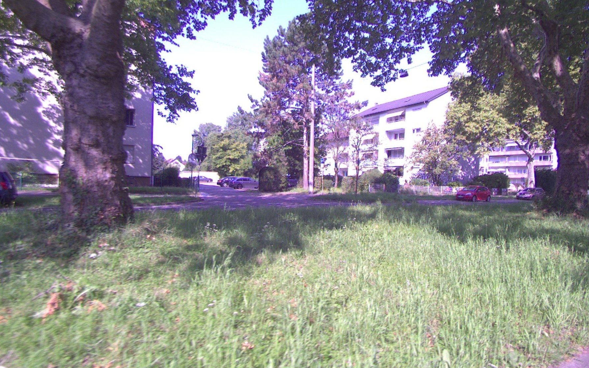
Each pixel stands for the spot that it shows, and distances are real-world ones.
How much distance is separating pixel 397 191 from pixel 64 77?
90.4 feet

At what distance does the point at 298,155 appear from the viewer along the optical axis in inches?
1363

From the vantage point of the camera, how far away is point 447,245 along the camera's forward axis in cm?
503

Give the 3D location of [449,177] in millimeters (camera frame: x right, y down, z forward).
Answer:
(23100, -961, 48002)

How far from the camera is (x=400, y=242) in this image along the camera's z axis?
5685 millimetres

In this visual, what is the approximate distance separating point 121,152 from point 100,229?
1.09 meters

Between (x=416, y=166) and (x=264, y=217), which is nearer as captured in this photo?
(x=264, y=217)

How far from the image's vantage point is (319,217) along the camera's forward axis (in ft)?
26.8

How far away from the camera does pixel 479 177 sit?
145 ft

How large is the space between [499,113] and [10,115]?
4540cm

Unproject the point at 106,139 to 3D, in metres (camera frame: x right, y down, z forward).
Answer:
(-2.62, -0.59, 4.61)

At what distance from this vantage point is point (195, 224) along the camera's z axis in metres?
6.33

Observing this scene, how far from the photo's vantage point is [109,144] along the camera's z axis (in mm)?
4648

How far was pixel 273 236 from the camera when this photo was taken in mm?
5531

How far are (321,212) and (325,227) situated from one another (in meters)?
1.71

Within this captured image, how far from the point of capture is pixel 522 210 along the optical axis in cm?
1123

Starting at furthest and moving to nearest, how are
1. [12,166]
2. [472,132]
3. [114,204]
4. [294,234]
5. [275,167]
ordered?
[472,132] > [275,167] > [12,166] > [294,234] > [114,204]

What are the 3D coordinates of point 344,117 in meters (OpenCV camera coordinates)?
(5.16, -6.55, 33.51)

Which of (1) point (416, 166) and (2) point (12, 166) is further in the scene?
(1) point (416, 166)

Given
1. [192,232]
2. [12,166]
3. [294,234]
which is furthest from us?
[12,166]

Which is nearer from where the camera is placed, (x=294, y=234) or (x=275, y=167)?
(x=294, y=234)

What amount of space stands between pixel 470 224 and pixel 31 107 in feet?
92.7

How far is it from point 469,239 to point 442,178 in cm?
4567
